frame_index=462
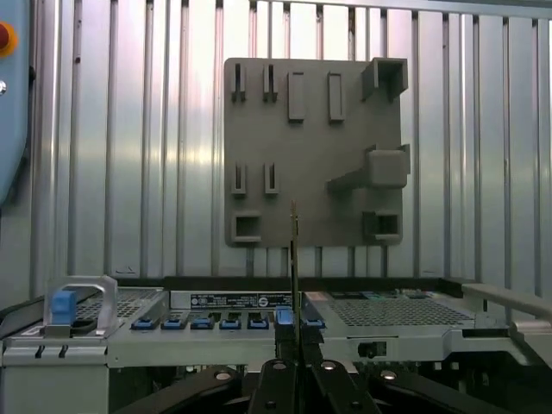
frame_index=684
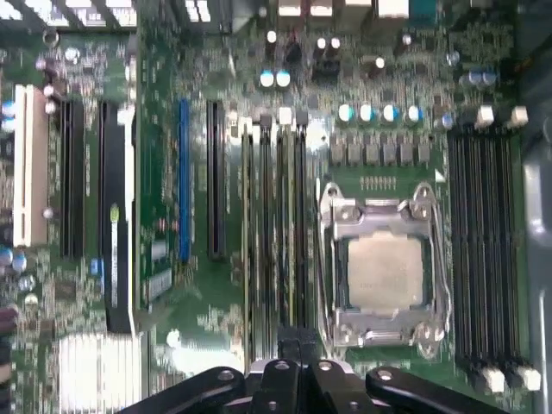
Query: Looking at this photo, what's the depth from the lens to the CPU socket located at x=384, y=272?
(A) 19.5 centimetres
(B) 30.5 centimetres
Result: (A)
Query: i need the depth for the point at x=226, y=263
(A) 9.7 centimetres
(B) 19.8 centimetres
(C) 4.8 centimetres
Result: (B)
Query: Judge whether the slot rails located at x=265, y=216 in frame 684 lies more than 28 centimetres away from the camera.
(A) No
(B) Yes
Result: (A)
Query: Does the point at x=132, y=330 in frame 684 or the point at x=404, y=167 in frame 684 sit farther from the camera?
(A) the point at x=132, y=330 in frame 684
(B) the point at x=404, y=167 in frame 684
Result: (B)
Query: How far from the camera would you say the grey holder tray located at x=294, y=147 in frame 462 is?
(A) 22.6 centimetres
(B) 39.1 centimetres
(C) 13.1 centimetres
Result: (B)
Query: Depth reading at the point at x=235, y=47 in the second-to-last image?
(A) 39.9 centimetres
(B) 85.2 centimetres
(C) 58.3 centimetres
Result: (A)
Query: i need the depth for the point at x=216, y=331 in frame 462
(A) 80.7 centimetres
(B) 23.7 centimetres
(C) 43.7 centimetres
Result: (B)
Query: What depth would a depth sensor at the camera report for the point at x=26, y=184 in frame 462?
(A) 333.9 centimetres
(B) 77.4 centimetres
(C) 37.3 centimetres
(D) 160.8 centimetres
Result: (C)
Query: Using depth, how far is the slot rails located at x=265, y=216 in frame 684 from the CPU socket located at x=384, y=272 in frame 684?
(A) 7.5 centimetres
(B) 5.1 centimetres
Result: (A)
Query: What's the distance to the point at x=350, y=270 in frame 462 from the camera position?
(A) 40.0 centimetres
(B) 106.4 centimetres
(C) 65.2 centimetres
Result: (A)
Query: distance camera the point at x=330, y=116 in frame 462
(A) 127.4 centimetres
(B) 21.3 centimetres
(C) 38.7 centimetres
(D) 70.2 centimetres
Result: (C)
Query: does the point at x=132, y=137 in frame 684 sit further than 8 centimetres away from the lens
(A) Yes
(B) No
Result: (A)
